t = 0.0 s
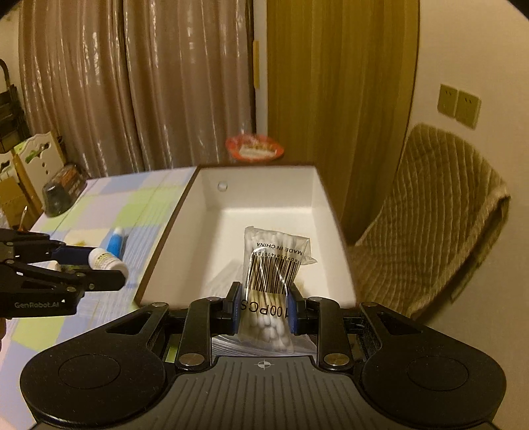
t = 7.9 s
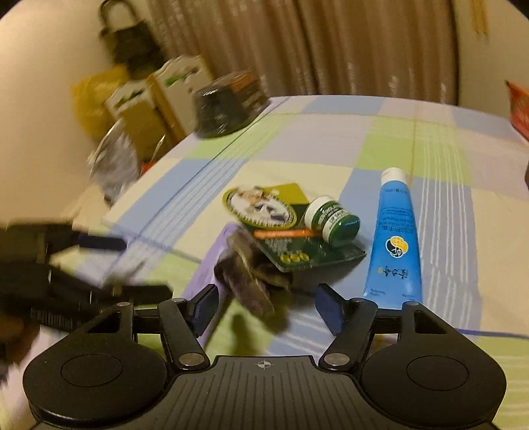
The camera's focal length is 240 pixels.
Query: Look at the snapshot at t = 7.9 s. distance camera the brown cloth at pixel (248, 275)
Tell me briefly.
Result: Somewhere near 14.2 cm.
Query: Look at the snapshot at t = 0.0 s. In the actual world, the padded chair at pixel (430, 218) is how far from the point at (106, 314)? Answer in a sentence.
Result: It's about 76.7 cm.
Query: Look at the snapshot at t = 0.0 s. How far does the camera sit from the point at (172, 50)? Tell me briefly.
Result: 112.9 cm, roughly.
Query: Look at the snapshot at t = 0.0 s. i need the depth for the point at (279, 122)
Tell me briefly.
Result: Looks like 69.3 cm.
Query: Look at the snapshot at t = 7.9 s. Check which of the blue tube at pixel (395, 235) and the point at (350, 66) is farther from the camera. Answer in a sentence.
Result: The point at (350, 66) is further.
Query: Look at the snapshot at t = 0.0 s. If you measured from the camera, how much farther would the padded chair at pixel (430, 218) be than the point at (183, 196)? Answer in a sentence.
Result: The padded chair at pixel (430, 218) is farther by 16.3 cm.
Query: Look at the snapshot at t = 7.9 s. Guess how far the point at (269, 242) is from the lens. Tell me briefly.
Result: Roughly 15.9 cm from the viewpoint.
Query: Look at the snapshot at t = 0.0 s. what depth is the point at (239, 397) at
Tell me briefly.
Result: Maybe 4.4 cm.
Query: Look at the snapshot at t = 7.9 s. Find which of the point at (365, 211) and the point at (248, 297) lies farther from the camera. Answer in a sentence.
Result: That would be the point at (365, 211).
